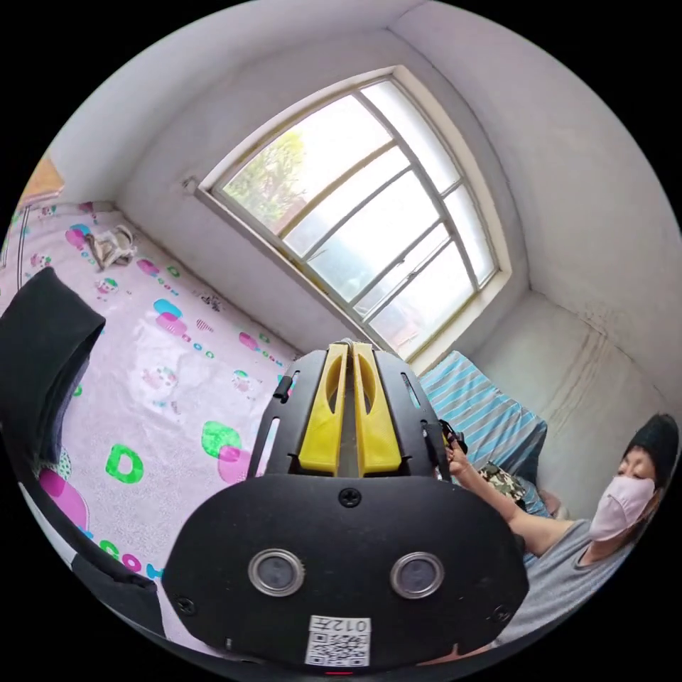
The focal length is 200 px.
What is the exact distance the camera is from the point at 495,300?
2106mm

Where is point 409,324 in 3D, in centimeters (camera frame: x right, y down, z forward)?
(75.2, -24.9, 218.4)

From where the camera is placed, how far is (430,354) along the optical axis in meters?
2.26

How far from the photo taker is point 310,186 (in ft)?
3.93

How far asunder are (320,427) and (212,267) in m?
1.47

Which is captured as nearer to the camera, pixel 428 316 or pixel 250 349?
pixel 250 349

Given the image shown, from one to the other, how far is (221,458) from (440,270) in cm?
232.1

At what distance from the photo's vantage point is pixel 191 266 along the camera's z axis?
1063 millimetres

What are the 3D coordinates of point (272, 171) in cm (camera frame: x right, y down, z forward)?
(-50.9, -125.9, 106.2)

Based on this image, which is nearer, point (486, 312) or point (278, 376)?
point (278, 376)

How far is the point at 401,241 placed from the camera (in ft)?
5.33

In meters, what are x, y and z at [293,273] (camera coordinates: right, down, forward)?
(-0.337, -0.500, 1.296)

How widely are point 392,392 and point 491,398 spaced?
196.1 centimetres

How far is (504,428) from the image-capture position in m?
1.25

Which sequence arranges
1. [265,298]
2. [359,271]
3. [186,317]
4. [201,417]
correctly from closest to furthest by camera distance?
[201,417], [186,317], [265,298], [359,271]

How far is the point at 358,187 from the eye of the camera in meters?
1.28

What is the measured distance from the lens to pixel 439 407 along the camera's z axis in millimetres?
1749

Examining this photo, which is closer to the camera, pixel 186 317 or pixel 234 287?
pixel 186 317

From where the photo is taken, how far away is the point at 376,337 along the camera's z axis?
2.02m

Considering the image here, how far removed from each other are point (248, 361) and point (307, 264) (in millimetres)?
921

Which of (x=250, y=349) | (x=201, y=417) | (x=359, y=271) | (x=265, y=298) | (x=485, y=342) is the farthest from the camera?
(x=485, y=342)

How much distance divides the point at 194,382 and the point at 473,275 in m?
2.75

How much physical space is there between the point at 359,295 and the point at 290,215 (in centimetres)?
90.2
